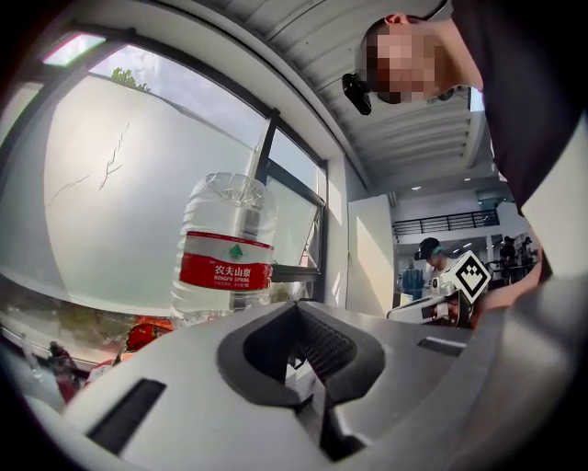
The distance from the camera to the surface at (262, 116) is 1.099 m.
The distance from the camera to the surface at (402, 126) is 1.220 m.
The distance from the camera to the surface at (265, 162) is 0.962 m.
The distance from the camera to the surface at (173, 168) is 0.584 m.
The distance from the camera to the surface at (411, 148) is 1.485 m.
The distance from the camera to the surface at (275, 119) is 1.080 m.
